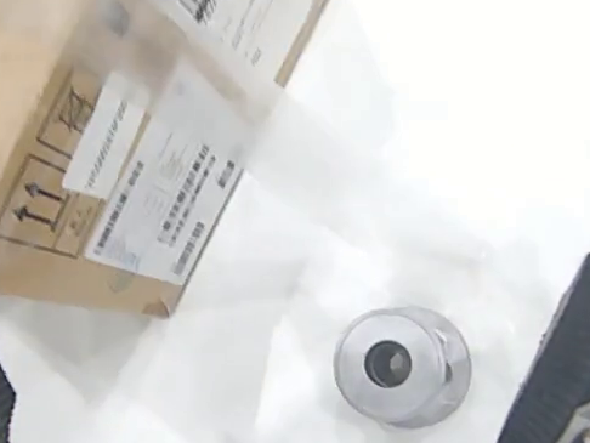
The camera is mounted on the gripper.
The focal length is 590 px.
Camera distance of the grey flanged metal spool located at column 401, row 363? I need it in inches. Estimated at 9.6 in.
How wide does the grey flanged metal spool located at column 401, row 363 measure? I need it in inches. 1.9 in, roughly.
